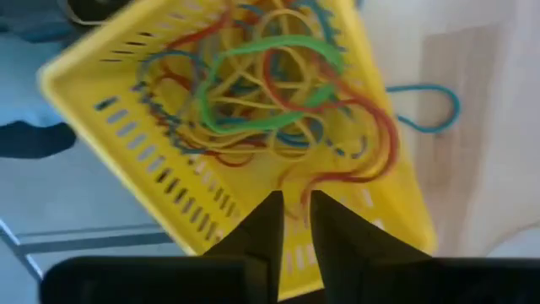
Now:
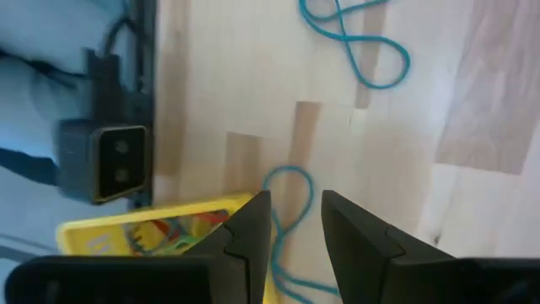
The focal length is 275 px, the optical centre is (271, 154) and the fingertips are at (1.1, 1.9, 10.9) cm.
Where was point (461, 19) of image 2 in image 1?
out of view
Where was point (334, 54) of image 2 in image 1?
out of view
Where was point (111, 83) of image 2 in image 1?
out of view
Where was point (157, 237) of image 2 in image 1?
[177, 96]
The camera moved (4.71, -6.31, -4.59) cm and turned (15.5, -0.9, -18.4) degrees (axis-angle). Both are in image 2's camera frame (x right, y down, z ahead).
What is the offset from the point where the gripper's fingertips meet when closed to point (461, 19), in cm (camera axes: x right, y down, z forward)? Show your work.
In image 1: out of view, so can't triangulate
Depth ≈ 14.8 cm
Right of the camera ≈ 10.4 cm
Down from the camera ≈ -7.3 cm
From the fingertips = (right, down, depth) - fingertips = (10.4, -7.3, 14.8) - (1.1, 1.9, 10.9) = (9.3, -9.2, 3.9) cm
Would closing now pinch that exact spot? no
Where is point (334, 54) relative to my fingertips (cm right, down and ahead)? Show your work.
In image 1: out of view, so can't triangulate
Depth ≈ 16.3 cm
Right of the camera = (x - centre x) × depth / focal length = (334 - 271) × 16.3 / 275 = 3.7 cm
Down from the camera = (y - centre y) × depth / focal length = (54 - 154) × 16.3 / 275 = -5.9 cm
From the fingertips = (right, down, depth) - fingertips = (3.7, -5.9, 16.3) - (1.1, 1.9, 10.9) = (2.6, -7.8, 5.4) cm
Would closing now pinch that exact spot? no
